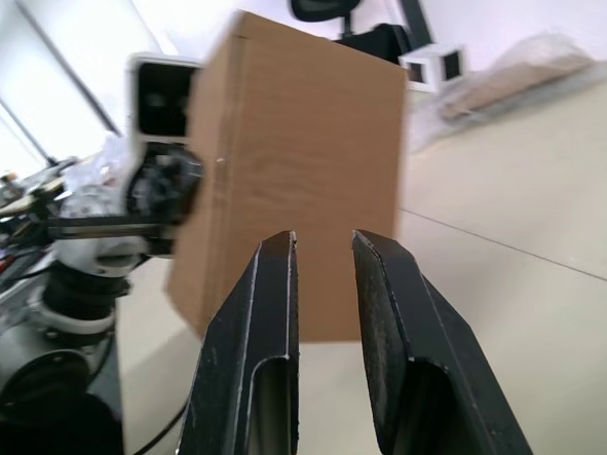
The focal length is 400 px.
how far away is the box at (309, 168) from the camera in this shot
No need to be exact. Answer in a sentence.
The camera is 14 centimeters from the box at (309, 168).
how far away is the spot at (335, 129) from the camera in this shot
No need to be exact. Answer in a sentence.
The camera is 14 centimeters from the spot at (335, 129).
how far away is the spot at (247, 35) from the camera in this shot
No need to be exact. Answer in a sentence.
The camera is 13 centimeters from the spot at (247, 35).
how far away is the spot at (58, 282) from the camera in this shot
No need to be exact. Answer in a sentence.
The camera is 30 centimeters from the spot at (58, 282).
how far away is the spot at (268, 57) from the camera in this shot
No need to be exact. Answer in a sentence.
The camera is 13 centimeters from the spot at (268, 57).
how far away is the spot at (100, 256) from the camera in this shot
No need to be exact. Answer in a sentence.
The camera is 30 centimeters from the spot at (100, 256).
